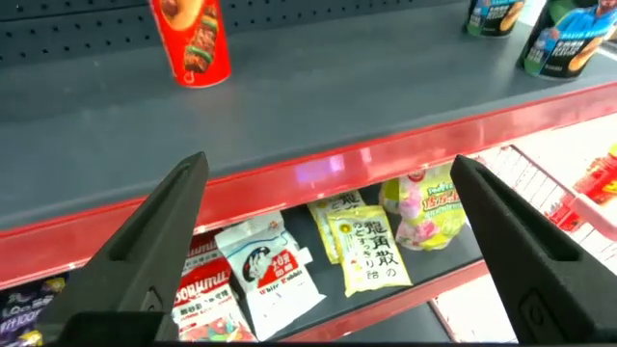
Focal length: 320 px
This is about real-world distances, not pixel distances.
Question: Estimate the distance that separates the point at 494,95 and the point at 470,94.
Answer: 0.9 inches.

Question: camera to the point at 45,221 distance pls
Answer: 8.8 inches.

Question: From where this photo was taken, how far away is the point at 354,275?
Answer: 24.1 inches.

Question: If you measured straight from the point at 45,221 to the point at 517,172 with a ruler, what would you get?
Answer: 27.9 inches.

